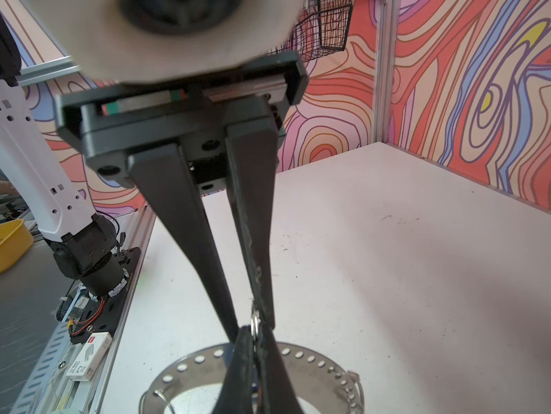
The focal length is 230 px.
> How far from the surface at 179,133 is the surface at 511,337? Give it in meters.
roughly 0.386 m
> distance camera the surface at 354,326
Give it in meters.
Approximately 0.310 m.
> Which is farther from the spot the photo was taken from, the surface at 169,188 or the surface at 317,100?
The surface at 317,100 is further.
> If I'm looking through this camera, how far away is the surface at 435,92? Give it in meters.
Maybe 0.591 m.
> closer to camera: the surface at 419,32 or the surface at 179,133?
Should be the surface at 179,133.
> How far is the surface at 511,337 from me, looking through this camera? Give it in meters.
Depth: 0.282 m.
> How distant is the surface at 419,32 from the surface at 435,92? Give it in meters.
My estimate is 0.141 m.
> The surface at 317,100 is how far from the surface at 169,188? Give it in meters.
They're about 0.692 m apart.
